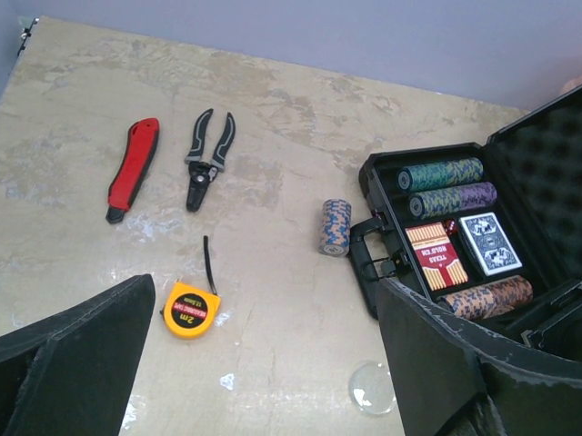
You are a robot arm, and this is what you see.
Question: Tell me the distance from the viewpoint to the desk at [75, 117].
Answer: 54.2 cm, roughly.

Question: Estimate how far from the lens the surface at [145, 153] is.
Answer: Roughly 51.7 cm from the viewpoint.

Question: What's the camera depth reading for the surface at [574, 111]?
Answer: The surface at [574, 111] sits about 57.7 cm away.

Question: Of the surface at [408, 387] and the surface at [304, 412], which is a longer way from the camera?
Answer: My answer is the surface at [304, 412].

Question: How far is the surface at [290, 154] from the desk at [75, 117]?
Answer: About 31.0 cm apart.

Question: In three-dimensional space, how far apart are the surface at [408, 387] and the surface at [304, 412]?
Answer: Looks like 37.0 cm.

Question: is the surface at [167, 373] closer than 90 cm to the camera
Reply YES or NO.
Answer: YES

